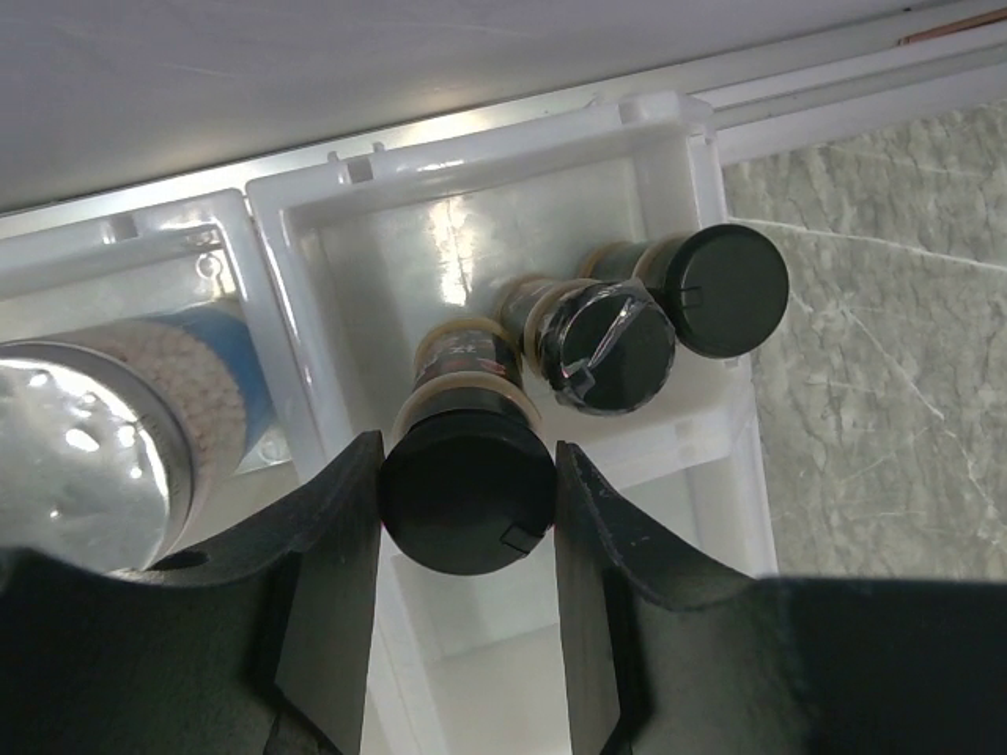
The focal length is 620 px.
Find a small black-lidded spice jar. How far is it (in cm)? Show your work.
Pixel: (466, 502)
Edge pixels: (394, 447), (545, 447)
Apparent size = 545 - 394 = 151 px
Actual size ≈ 3.2 cm
Depth = focal length · actual size / apparent size = 620 · 3.2 / 151 = 13.1 cm
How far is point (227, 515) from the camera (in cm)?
27.6
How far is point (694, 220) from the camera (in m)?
0.252
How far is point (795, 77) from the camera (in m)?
0.299
